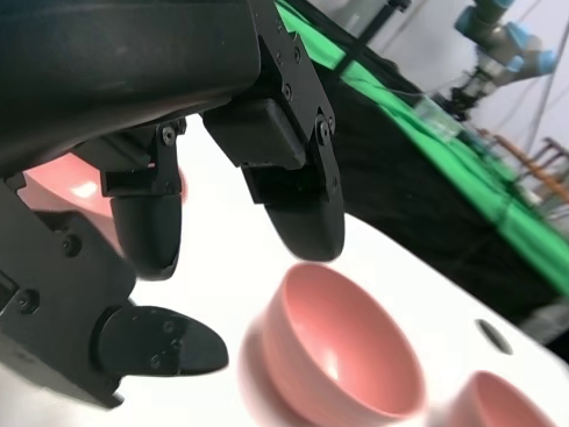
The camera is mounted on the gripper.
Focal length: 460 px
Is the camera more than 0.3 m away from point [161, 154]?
No
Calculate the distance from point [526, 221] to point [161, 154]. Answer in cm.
About 109.5 cm apart.
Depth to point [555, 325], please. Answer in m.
1.111 m or so.
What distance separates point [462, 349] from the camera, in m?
It's 0.534 m away.
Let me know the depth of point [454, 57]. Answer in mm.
The camera is 2016 mm from point [454, 57].
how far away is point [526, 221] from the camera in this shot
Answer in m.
I'd estimate 1.065 m.
